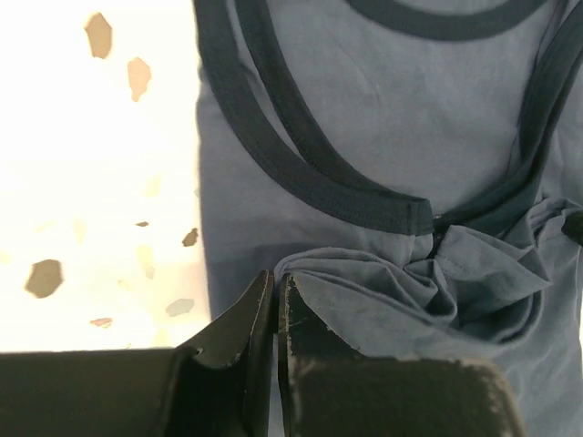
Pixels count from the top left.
Prompt: What depth would a depth sensor at the camera report for point (x=542, y=159)?
Response: 21.0 centimeters.

Prompt: Find the navy cloth and give the pixel.
Response: (x=382, y=282)

Prompt: What's the straight distance from point (x=548, y=200) over to point (x=509, y=206)?
Response: 3.0 centimeters.

